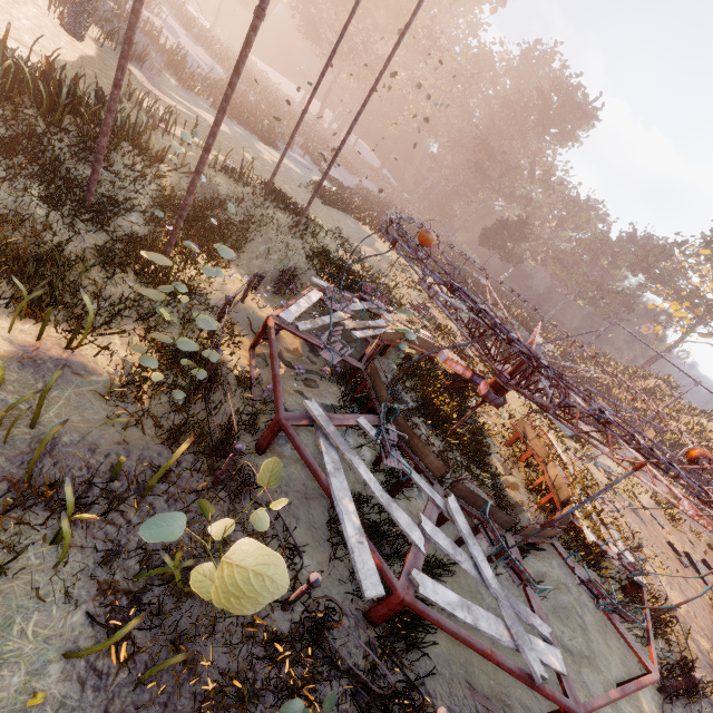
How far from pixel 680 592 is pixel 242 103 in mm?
40029

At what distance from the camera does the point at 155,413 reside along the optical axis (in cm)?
613

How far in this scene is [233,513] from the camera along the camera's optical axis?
5.05 metres

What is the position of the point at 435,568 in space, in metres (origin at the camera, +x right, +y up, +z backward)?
(1.56, -4.20, -7.06)

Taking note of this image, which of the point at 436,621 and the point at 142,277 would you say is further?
the point at 142,277

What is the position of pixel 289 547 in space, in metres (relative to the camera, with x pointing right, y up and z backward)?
(-0.98, -2.77, -5.16)

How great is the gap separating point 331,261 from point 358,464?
35.5 feet

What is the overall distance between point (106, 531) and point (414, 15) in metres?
16.1

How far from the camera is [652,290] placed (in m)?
48.2

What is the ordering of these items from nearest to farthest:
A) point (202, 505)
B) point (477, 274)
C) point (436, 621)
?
1. point (202, 505)
2. point (436, 621)
3. point (477, 274)

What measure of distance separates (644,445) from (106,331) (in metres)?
8.56

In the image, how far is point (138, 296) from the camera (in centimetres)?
771

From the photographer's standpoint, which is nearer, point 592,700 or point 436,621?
point 436,621

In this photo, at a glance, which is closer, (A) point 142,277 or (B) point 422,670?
(B) point 422,670

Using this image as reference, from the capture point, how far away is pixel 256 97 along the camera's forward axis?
3997 cm

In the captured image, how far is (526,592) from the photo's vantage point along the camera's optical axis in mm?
6395

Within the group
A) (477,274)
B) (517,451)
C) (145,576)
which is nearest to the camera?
(145,576)

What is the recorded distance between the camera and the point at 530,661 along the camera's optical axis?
505 cm

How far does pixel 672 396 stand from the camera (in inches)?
1324

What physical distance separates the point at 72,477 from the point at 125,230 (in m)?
7.40

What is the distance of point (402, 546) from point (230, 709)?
13.9ft

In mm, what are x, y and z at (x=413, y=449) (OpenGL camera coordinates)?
(1204, -1952, -7480)

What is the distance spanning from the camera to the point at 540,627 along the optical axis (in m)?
5.80
